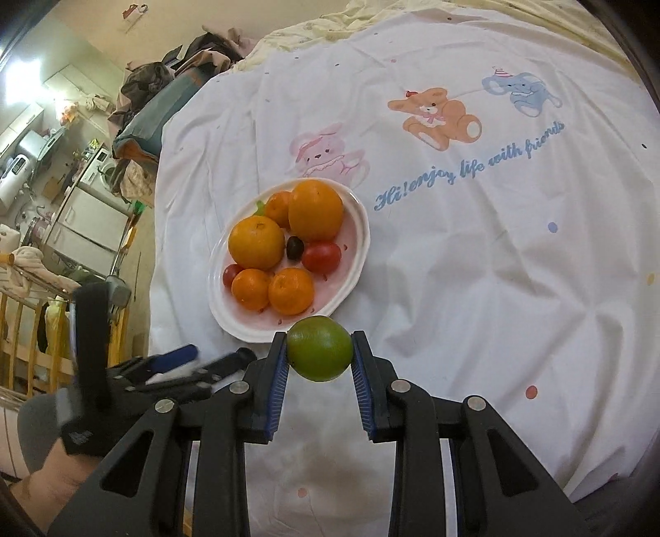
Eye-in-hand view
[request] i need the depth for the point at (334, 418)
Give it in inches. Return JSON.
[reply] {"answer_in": 7}
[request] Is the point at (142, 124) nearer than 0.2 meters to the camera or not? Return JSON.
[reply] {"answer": false}
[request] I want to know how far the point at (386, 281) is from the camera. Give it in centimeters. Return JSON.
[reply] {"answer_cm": 21}
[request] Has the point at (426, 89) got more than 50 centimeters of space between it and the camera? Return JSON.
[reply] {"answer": false}
